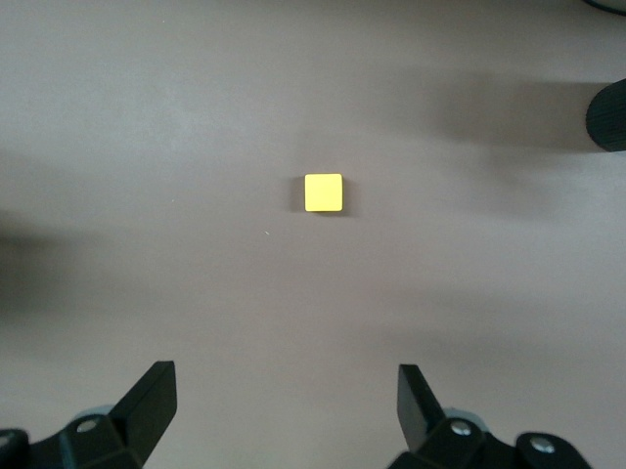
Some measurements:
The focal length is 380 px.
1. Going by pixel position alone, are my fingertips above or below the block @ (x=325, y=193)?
The fingertips appear below the block @ (x=325, y=193) in the camera image.
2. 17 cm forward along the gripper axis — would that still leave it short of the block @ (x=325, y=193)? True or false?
true
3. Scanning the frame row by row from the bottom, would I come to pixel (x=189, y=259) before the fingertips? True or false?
False.
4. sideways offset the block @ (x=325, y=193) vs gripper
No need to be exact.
Looks like 3 cm to the right.
